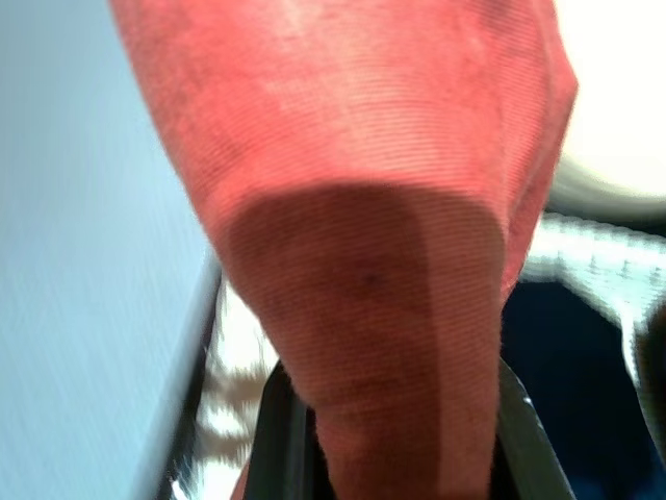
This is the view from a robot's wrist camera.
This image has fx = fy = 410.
Does point <588, 198> sit beyond the 170 mm mark from the camera? -> yes
Which one is closer to the lens, point <577, 55> or point <574, 166>, in this image? -> point <577, 55>
camera to point <595, 109> distance pls
Use mm. Number only. -> 302
What's the depth to point <607, 289>, in mm? Number only. -> 271
Does the gap between the lens and point <612, 61> exceed 200 mm? -> yes
